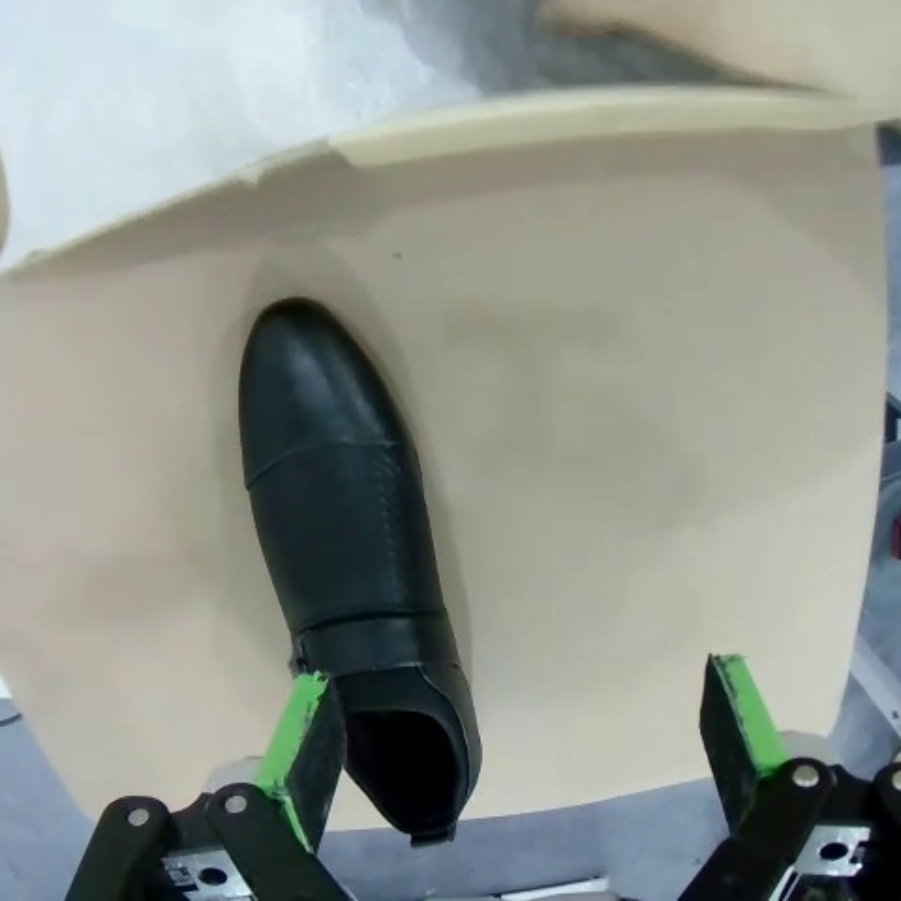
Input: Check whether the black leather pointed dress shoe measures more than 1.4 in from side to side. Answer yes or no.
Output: yes
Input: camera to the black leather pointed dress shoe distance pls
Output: 11.3 in
